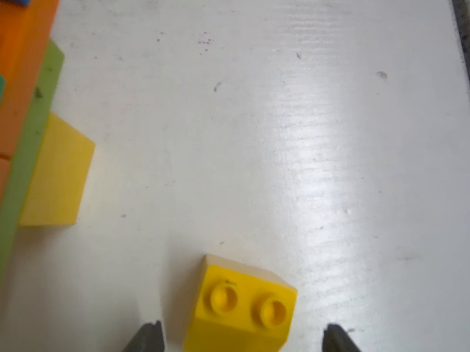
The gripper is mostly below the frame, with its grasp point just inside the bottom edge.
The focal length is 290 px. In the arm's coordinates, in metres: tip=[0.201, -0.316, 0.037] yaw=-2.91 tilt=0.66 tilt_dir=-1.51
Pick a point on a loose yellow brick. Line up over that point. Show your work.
Loose yellow brick: at (239, 312)
Spot straight below the gripper: (243, 339)
Error right in the picture ≈ -0.001 m
Error up in the picture ≈ 0.009 m
Picture right, in the arm's axes = (cos(yaw), sin(yaw)) = (cos(-2.91), sin(-2.91)) = (-0.973, -0.230)
Picture up, in the arm's axes = (-sin(yaw), cos(yaw)) = (0.230, -0.973)
Move = error right × picture right + error up × picture up = -0.001 × (-0.973, -0.230) + 0.009 × (0.230, -0.973) = (0.003, -0.009) m
Goal = tip + move = (0.201, -0.316) + (0.003, -0.009) = (0.204, -0.325) m
Length of the move = √(0.003² + (-0.009)²) = 0.009 m
Lined up before the move (within 0.02 m)? 0.009 < 0.02, so yes
